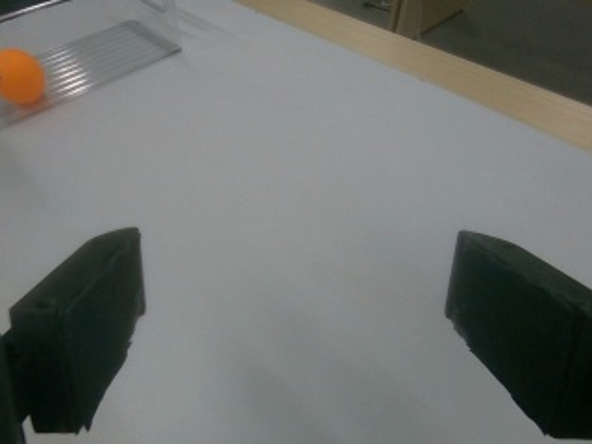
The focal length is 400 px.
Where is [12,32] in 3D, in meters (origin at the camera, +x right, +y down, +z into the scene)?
(-0.254, -0.170, 0.334)

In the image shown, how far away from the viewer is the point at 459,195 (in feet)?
0.862

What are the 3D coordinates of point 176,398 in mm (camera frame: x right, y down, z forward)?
(-53, 78, 174)

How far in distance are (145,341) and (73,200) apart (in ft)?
0.377

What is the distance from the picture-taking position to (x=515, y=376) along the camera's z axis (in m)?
0.079

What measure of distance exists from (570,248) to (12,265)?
1.033ft

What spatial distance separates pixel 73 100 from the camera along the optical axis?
0.315m

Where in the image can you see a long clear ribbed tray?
(78, 56)

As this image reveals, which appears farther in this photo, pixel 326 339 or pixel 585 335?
pixel 326 339

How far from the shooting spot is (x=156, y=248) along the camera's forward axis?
0.225 metres

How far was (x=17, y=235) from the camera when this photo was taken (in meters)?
0.226

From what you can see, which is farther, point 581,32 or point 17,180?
point 581,32

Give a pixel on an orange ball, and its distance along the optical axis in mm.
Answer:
(15, 76), 282 mm

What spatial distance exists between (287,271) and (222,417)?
81mm

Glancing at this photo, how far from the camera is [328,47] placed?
1.254 feet

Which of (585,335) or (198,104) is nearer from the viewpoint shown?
(585,335)

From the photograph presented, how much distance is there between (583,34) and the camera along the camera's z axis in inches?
69.18

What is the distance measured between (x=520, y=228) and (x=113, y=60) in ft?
1.155

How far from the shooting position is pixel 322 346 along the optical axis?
0.635 feet
